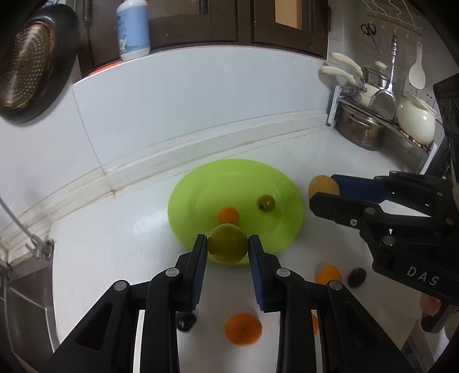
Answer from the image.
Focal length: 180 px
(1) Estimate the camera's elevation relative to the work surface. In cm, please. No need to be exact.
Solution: roughly 23 centimetres
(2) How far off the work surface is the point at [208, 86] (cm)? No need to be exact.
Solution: roughly 16 centimetres
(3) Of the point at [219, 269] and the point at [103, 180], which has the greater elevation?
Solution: the point at [103, 180]
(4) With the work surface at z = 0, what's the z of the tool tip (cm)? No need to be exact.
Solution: roughly 11 centimetres
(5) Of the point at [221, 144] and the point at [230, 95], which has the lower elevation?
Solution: the point at [221, 144]
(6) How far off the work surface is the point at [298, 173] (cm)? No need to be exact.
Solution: roughly 0 centimetres
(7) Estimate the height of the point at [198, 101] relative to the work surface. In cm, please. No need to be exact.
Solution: roughly 13 centimetres
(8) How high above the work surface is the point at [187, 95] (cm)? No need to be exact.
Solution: roughly 15 centimetres
